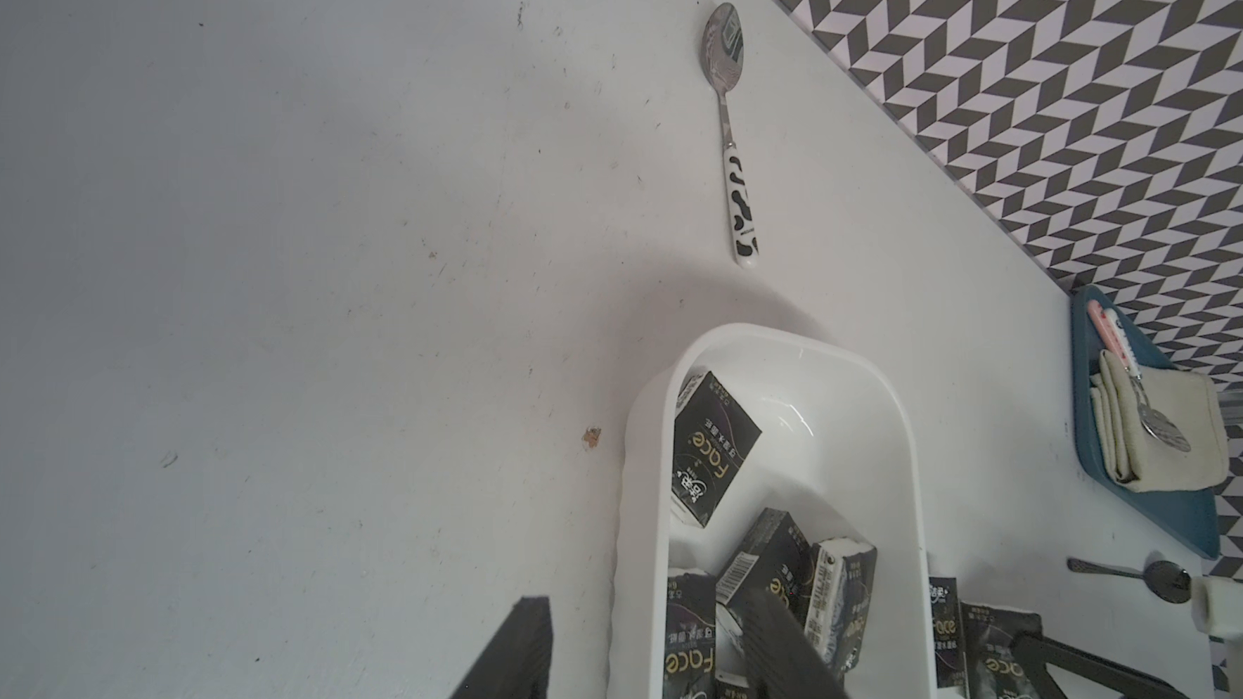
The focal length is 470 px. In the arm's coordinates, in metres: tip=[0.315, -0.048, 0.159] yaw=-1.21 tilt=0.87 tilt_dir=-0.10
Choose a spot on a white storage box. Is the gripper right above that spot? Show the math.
White storage box: at (832, 468)
Going straight down, the gripper lands at: (461, 525)
Error right in the image ≈ 0.227 m
Error up in the image ≈ 0.024 m
Image right, in the arm's axes = (cos(yaw), sin(yaw)) = (cos(-1.21), sin(-1.21)) = (0.353, -0.936)
Image up, in the arm's axes = (-sin(yaw), cos(yaw)) = (0.936, 0.353)
Move = error right × image right + error up × image up = 0.227 × (0.353, -0.936) + 0.024 × (0.936, 0.353) = (0.103, -0.204) m
New position = tip + move = (0.315, -0.048) + (0.103, -0.204) = (0.418, -0.252) m
Distance to move = √(0.103² + (-0.204)²) = 0.229 m
Lined up (within 0.02 m)? 0.229 ≥ 0.02, so no
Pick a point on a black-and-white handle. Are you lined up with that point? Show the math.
Black-and-white handle: at (737, 193)
Going straight down, the gripper lands at: (461, 525)
Error right in the image ≈ 0.172 m
Error up in the image ≈ 0.200 m
Image right, in the arm's axes = (cos(yaw), sin(yaw)) = (cos(-1.21), sin(-1.21)) = (0.353, -0.936)
Image up, in the arm's axes = (-sin(yaw), cos(yaw)) = (0.936, 0.353)
Move = error right × image right + error up × image up = 0.172 × (0.353, -0.936) + 0.200 × (0.936, 0.353) = (0.248, -0.090) m
New position = tip + move = (0.315, -0.048) + (0.248, -0.090) = (0.563, -0.138) m
Distance to move = √(0.248² + (-0.090)²) = 0.264 m
Lined up (within 0.02 m)? 0.264 ≥ 0.02, so no
